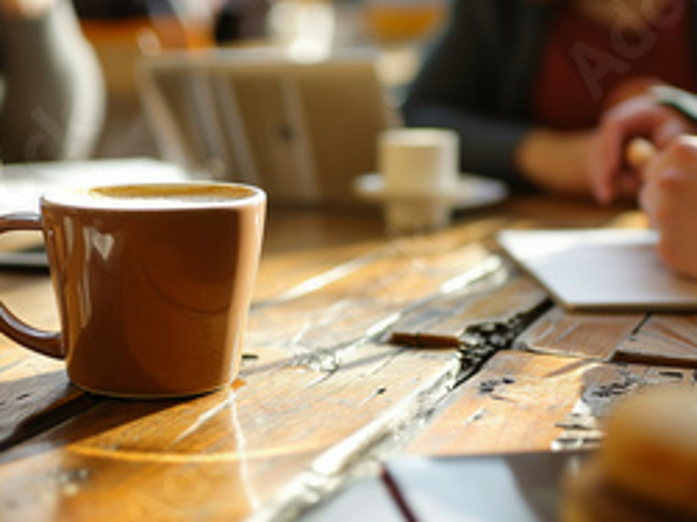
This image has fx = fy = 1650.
Does the spot at (x=95, y=281) appear closer to the camera than the laptop in this picture? yes
At what distance from the camera does the document on table at pixel (x=31, y=187) appear? About 1.30 m.
Could you estimate how much farther the saucer at pixel (x=456, y=198) is from the camera than the spot at (x=198, y=223)? I'd say 0.45 m.
Determine whether the spot at (x=323, y=148) is positioned at a distance of less than 0.6 m from the camera. no
